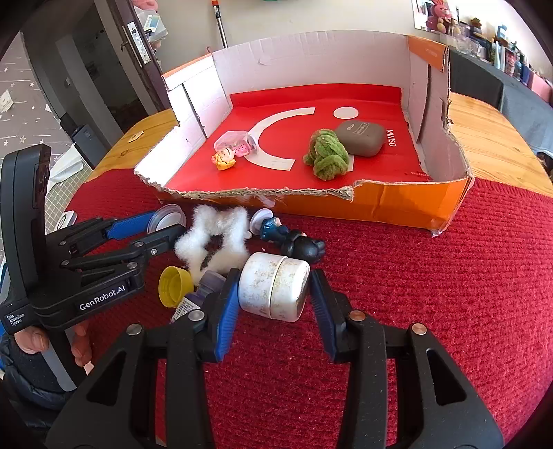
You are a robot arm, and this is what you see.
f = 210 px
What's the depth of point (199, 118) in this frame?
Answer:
Around 252 mm
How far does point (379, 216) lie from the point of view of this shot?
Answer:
Around 127 mm
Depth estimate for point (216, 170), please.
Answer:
Around 213 mm
